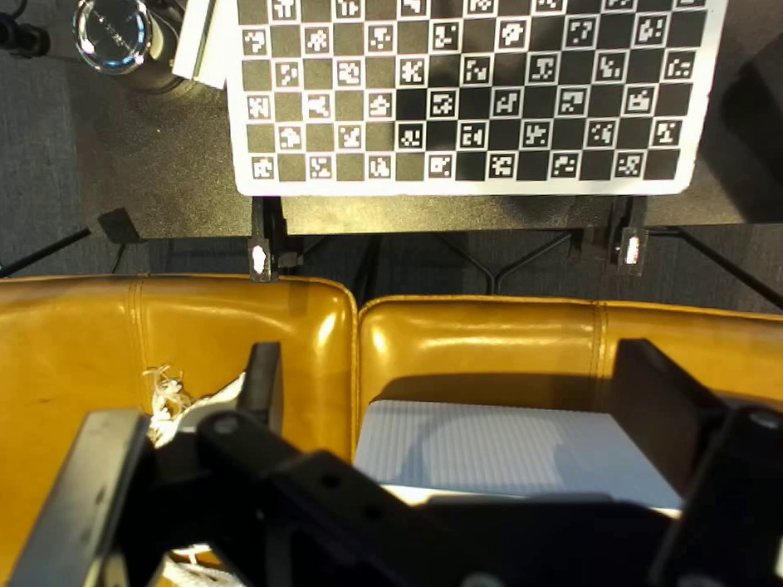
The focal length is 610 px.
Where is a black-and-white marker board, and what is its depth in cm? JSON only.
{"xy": [475, 119], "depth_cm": 38.4}
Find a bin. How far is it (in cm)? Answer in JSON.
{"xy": [475, 445], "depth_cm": 48.6}
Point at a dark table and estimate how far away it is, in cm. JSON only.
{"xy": [168, 165], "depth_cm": 50.3}
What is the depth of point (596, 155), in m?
0.38
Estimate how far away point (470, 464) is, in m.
0.46
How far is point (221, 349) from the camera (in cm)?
60.3
